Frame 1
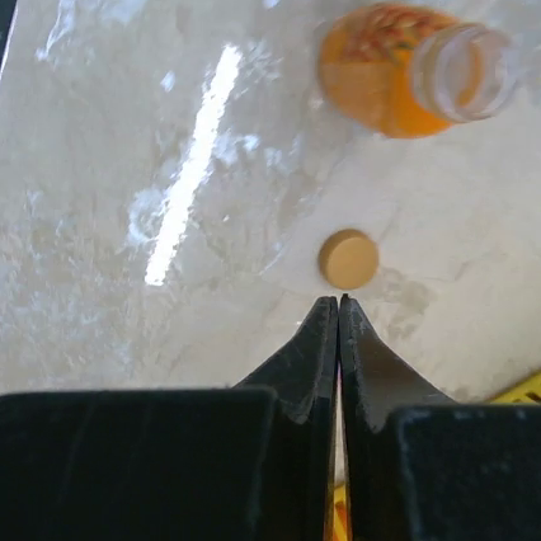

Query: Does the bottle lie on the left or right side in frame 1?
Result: Right.
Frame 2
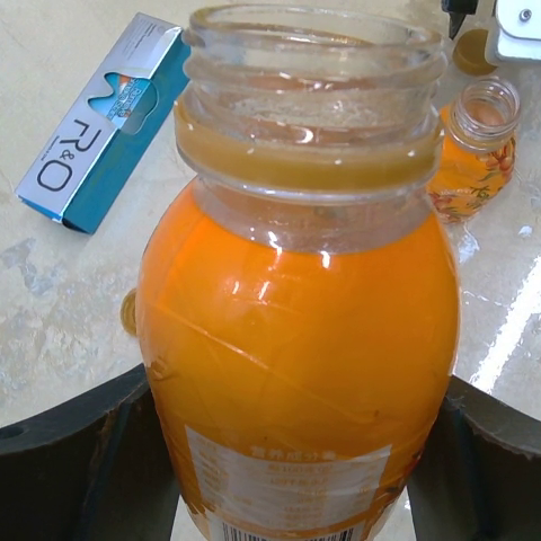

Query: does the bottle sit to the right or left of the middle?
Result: Right.
